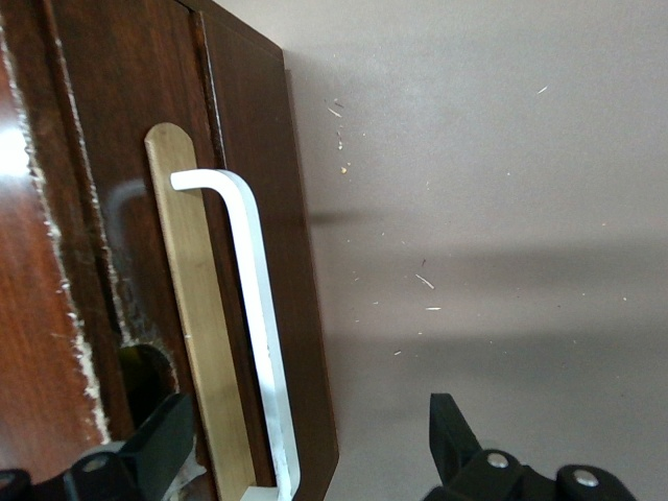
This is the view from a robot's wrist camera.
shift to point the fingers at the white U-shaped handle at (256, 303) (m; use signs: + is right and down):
[-0.024, -0.041]
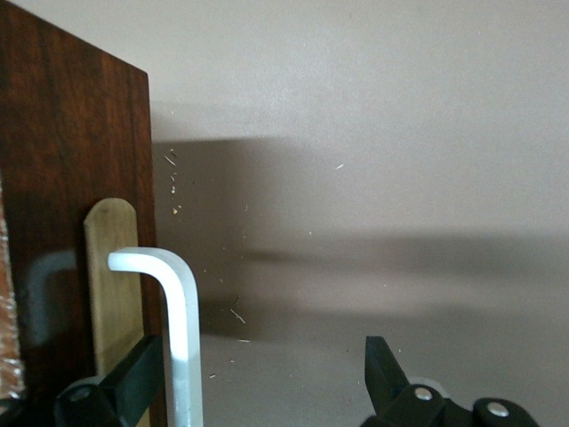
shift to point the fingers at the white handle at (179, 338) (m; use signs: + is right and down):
[-0.032, -0.018]
